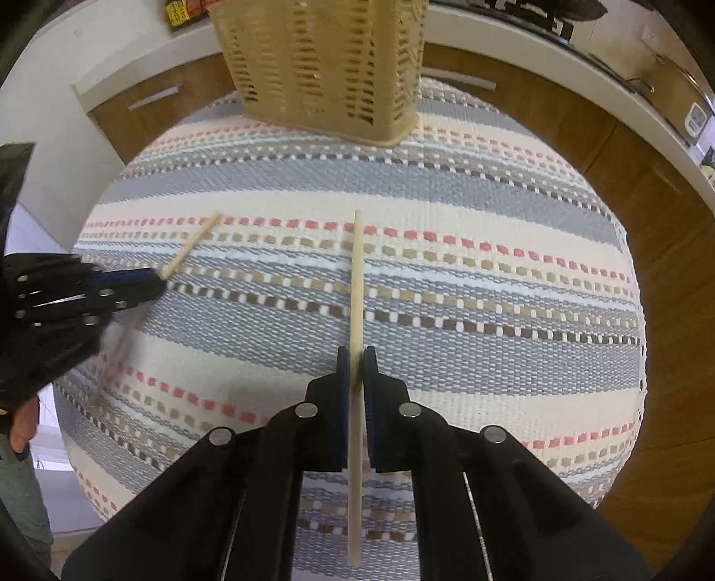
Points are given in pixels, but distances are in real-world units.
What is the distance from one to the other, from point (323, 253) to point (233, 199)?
93mm

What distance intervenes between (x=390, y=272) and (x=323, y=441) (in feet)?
0.365

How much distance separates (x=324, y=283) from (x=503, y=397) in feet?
0.410

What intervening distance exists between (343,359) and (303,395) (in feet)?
0.139

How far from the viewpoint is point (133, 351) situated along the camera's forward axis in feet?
0.482

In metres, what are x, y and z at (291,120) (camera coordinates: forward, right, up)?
(0.219, -0.062, 0.160)

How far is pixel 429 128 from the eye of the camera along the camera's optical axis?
21.8cm

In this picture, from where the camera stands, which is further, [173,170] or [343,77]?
[173,170]

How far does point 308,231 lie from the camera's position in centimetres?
17.7

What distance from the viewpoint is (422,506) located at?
4.6 centimetres

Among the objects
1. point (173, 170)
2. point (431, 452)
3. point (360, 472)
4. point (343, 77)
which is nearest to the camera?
point (431, 452)

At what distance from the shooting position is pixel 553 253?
6.50 inches

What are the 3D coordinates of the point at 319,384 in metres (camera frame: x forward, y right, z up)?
(0.092, -0.013, -0.033)

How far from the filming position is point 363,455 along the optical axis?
0.397 ft

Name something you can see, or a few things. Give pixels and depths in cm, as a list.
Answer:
- basket [326,58]: 14.4 cm

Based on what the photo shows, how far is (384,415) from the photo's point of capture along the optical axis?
77 mm

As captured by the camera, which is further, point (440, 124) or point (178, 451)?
point (440, 124)

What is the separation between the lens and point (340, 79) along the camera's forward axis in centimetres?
15.9
